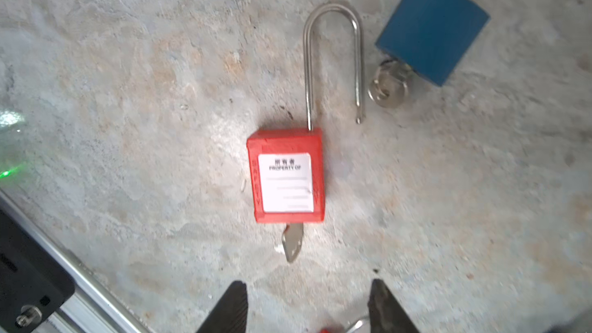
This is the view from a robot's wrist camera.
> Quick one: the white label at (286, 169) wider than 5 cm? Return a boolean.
False
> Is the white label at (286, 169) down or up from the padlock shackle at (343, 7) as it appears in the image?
Down.
